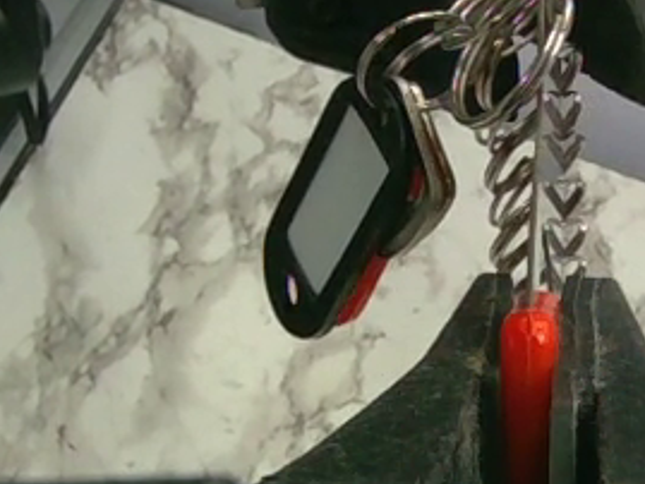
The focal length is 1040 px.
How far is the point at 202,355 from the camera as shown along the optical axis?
590 mm

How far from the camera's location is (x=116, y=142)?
2.233 ft

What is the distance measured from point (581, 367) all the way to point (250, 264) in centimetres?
54.4

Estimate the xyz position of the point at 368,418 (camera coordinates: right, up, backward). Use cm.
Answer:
(0.5, -1.6, -9.8)

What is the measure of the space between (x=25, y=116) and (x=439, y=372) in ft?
1.901

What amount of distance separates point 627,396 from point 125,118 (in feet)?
2.064

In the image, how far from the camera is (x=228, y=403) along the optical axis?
0.573 m

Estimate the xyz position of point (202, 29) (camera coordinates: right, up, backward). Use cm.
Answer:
(-8.2, 15.4, -78.8)

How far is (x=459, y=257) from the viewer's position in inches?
27.58

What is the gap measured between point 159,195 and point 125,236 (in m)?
0.040

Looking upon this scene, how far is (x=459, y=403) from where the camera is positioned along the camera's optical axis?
0.319 ft

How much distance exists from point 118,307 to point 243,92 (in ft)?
0.702

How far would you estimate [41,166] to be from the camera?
0.652m

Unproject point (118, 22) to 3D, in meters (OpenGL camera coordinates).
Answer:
(-0.135, 0.152, -0.764)

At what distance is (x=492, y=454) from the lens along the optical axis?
0.280ft

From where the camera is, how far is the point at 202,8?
0.841 metres

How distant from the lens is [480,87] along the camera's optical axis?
15.3 centimetres
